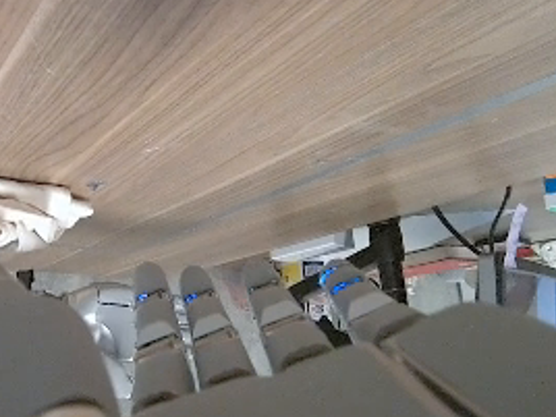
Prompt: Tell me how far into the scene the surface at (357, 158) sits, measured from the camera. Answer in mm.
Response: 525 millimetres or so.

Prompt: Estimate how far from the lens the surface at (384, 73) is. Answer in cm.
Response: I'd say 37.5 centimetres.

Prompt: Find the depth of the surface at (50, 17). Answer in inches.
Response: It's roughly 9.5 inches from the lens.

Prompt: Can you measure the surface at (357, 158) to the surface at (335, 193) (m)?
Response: Around 0.110 metres, point to point.

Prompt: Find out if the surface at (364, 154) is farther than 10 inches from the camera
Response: yes

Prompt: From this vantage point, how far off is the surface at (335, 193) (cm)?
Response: Looks like 63.1 centimetres.

